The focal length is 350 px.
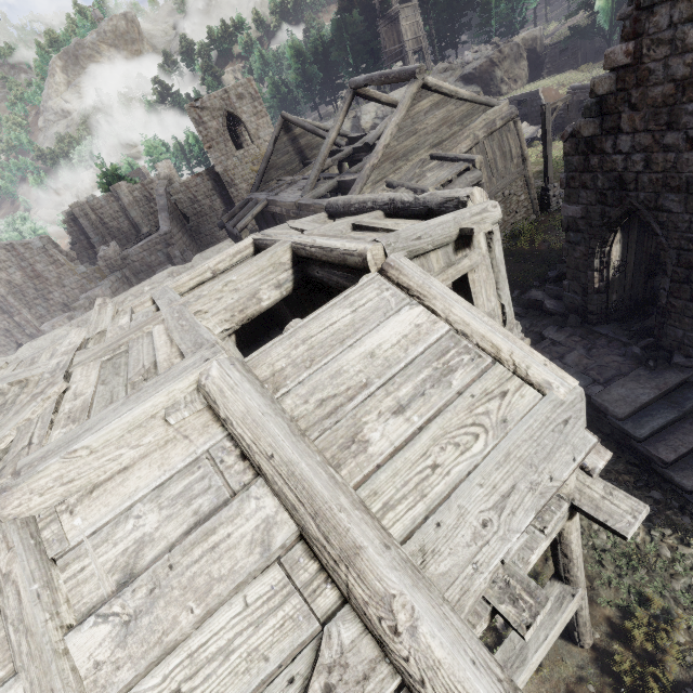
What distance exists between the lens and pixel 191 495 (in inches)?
121

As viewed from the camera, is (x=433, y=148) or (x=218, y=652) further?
(x=433, y=148)

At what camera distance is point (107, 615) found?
8.43ft

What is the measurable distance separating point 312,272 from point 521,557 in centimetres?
500

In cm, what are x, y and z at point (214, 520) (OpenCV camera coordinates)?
(-108, 143, 285)

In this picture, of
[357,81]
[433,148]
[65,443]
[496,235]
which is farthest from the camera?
[357,81]

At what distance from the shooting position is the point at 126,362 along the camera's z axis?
473 centimetres

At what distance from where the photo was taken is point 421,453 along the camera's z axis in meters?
3.17

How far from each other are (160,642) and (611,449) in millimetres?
10828

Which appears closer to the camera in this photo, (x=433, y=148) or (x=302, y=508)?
(x=302, y=508)

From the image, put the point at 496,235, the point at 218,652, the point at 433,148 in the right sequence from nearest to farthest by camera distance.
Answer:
the point at 218,652 < the point at 496,235 < the point at 433,148

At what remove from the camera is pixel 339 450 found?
3.21m

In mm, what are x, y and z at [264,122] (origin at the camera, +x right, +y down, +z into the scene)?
(-6931, -18956, 29375)

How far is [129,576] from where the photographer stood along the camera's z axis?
2762 millimetres

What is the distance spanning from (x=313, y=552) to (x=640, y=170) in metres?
10.2

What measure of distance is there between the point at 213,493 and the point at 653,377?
35.8 ft

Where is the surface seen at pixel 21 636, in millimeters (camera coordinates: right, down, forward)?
(-2346, 2088, 2498)

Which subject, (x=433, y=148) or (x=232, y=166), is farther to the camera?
(x=232, y=166)

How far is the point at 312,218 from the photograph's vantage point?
28.2ft

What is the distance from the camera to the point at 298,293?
8953mm

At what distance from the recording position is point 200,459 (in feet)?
10.6

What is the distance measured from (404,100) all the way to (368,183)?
2.97 meters

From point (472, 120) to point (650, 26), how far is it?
28.1 feet
